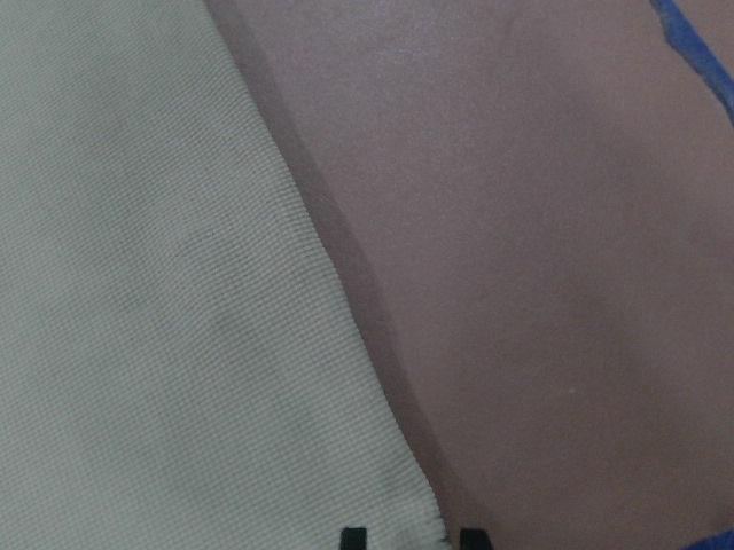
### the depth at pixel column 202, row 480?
17.2 cm

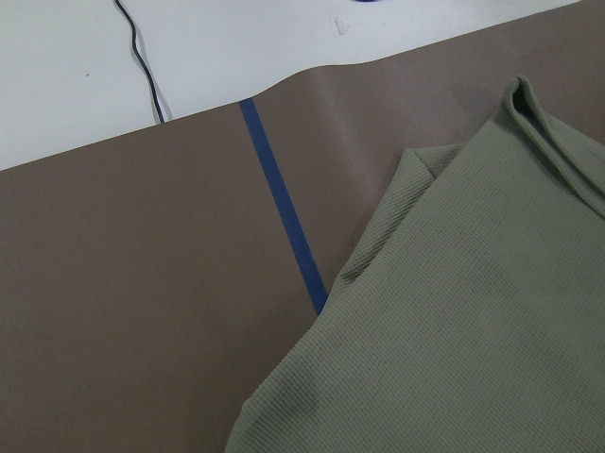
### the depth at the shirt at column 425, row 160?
29.5 cm

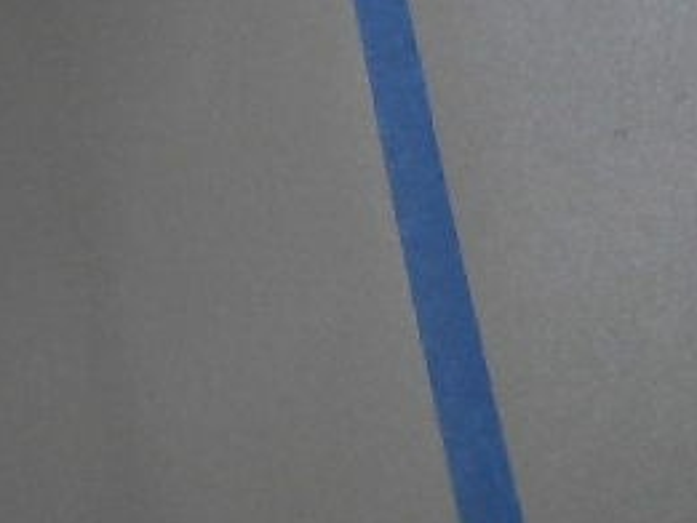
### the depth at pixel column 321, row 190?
23.0 cm

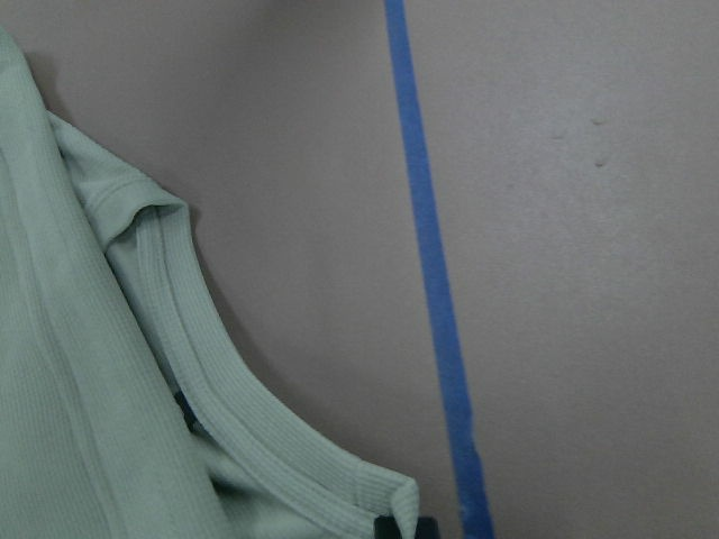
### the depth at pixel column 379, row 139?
24.5 cm

